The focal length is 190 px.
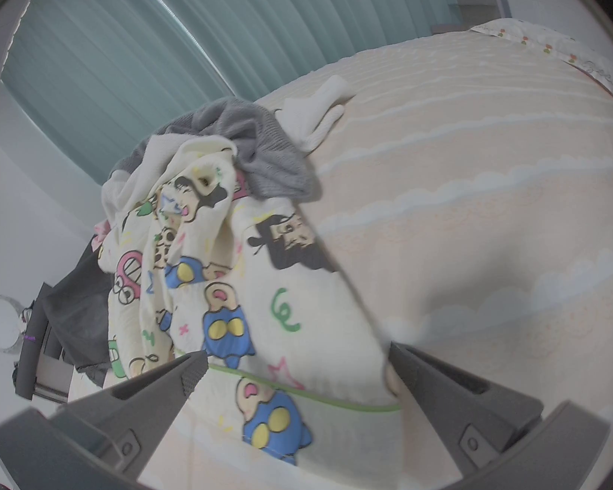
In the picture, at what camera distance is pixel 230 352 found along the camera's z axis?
10.3 centimetres

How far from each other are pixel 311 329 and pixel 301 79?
35.68 inches

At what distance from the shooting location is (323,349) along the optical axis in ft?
0.282

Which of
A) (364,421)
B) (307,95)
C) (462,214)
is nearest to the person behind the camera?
(364,421)

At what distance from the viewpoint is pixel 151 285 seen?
0.123 m

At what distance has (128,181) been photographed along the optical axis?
0.552ft

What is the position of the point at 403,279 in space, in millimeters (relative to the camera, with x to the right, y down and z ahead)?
(48, 17, 91)

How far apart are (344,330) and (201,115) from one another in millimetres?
290

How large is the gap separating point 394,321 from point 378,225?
0.190ft

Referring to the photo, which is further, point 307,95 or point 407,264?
point 307,95

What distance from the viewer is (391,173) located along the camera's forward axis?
0.443 feet

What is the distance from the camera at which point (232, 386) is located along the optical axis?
94 millimetres

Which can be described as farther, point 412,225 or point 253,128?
point 253,128

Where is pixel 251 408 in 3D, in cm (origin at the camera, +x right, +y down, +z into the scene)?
(-2.9, 8.9, 8.3)

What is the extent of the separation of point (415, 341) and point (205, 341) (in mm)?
116

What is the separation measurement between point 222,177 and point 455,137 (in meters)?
0.190

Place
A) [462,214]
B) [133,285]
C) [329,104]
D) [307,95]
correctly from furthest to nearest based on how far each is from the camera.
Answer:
[307,95], [329,104], [133,285], [462,214]

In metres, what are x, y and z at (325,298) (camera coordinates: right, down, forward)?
(0.009, 0.026, 0.090)

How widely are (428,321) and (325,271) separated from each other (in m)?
0.054

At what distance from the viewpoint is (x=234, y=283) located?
4.86 inches

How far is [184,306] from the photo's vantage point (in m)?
0.112

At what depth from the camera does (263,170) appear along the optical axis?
16.8 cm

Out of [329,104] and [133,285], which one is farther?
[329,104]
